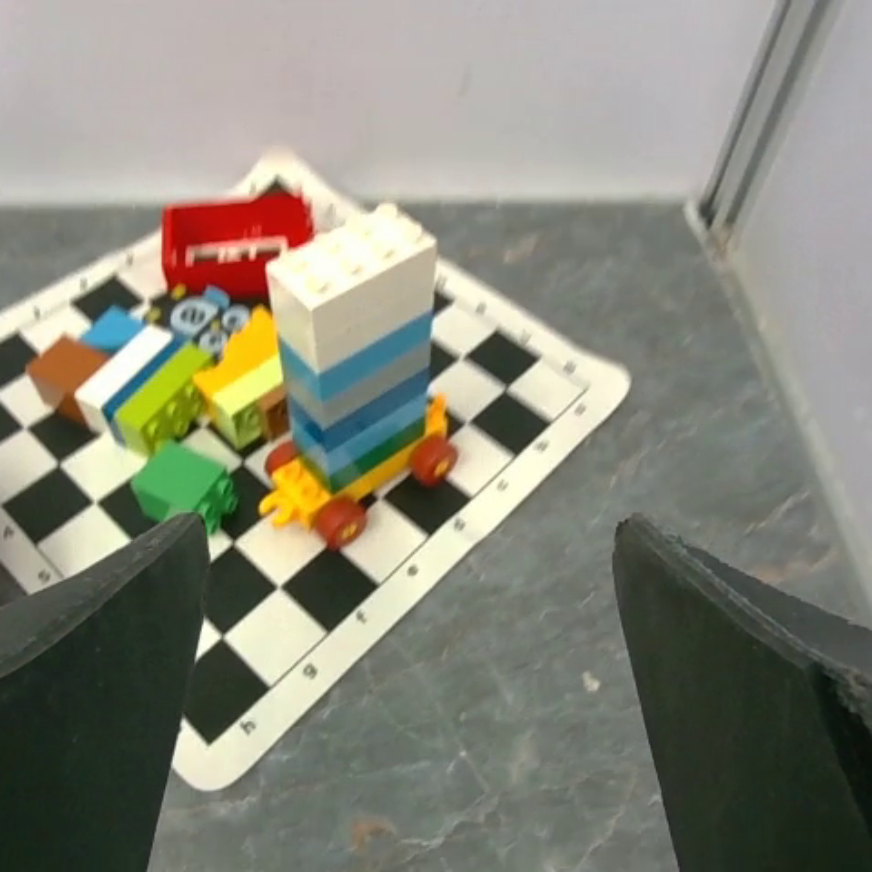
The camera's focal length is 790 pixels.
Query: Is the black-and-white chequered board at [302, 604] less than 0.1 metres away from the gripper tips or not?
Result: no
